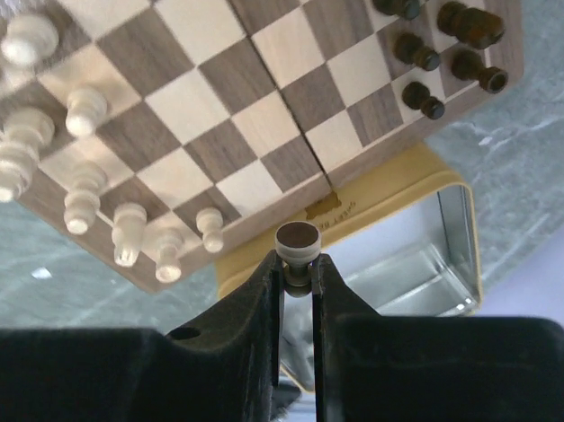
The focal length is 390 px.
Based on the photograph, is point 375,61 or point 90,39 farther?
point 375,61

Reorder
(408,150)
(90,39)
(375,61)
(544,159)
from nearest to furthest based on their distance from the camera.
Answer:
(90,39)
(375,61)
(408,150)
(544,159)

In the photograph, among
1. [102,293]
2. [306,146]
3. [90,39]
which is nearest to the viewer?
[90,39]

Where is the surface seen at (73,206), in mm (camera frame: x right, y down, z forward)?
(-93, -2, 183)

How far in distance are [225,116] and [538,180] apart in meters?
0.304

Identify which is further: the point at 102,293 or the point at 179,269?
the point at 102,293

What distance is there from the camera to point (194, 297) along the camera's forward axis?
0.324m

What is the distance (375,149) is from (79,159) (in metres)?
0.166

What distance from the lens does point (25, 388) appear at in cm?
3.2

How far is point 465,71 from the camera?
214 millimetres

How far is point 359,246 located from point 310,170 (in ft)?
0.386

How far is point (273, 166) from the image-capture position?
23.4cm

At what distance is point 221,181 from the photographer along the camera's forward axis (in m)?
0.232

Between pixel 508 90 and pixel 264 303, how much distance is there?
0.900 ft

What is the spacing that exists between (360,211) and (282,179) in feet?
0.178

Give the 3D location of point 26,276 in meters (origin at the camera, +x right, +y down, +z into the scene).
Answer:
(-0.167, 0.043, 0.271)

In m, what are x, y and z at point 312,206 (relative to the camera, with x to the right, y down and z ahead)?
(0.021, -0.003, 0.264)

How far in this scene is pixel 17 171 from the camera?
0.505 feet

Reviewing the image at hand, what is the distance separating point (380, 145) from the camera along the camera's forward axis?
0.796 ft

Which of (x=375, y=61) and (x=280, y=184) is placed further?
(x=280, y=184)

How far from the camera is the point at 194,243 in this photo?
256 millimetres

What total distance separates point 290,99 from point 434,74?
8.8cm

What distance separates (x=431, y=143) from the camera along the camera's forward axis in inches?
11.25
